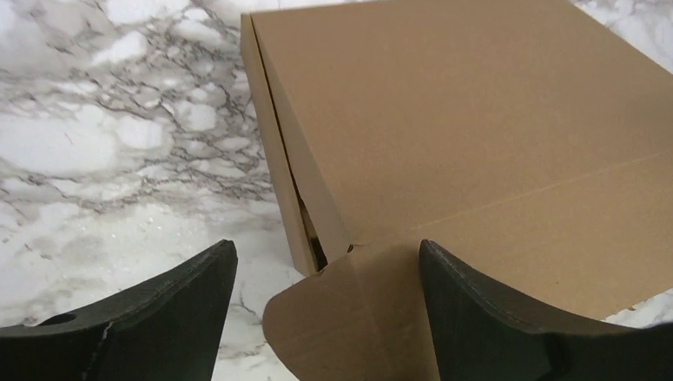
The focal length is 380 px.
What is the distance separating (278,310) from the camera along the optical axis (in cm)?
14.2

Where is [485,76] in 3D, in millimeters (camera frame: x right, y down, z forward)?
(89, -68, 223)

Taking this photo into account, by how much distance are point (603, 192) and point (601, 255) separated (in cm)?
3.5

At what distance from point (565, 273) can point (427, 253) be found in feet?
0.23

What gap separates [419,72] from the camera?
0.22 meters

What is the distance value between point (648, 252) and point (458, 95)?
0.388ft

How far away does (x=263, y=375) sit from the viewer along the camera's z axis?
292 millimetres

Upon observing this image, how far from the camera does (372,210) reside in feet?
0.53

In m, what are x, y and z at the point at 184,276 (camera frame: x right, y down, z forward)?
(-0.042, 0.024, 0.104)

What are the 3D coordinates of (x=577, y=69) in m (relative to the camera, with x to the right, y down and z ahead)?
(0.154, -0.077, 0.236)

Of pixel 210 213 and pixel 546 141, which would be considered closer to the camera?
pixel 546 141

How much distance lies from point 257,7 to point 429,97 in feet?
0.60

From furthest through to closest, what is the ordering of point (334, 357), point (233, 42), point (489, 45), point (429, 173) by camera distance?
point (233, 42) > point (489, 45) > point (429, 173) > point (334, 357)

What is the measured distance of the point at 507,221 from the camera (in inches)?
6.44

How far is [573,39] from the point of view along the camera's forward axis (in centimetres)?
25.8

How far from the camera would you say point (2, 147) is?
0.845ft

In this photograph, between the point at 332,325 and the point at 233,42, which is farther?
the point at 233,42

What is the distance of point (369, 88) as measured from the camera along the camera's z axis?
0.21m

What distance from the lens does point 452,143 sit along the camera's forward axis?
18.8 cm

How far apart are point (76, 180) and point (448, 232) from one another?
0.26 metres

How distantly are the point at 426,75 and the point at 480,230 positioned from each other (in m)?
0.10

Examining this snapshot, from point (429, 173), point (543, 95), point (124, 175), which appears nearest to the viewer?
point (429, 173)

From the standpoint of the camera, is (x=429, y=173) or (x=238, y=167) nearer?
(x=429, y=173)
